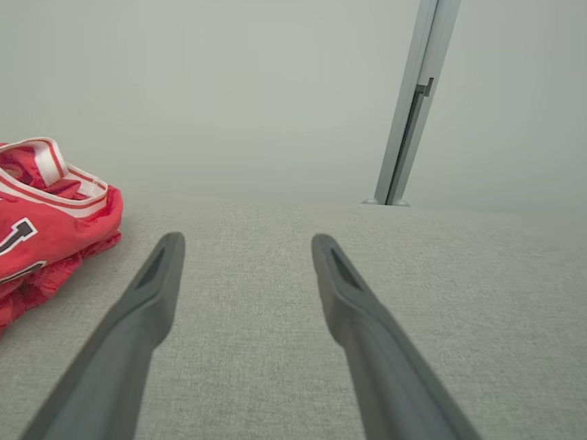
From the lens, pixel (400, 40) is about 636 mm away.
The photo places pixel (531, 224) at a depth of 465 mm.
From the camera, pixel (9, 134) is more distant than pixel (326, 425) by 474 mm.
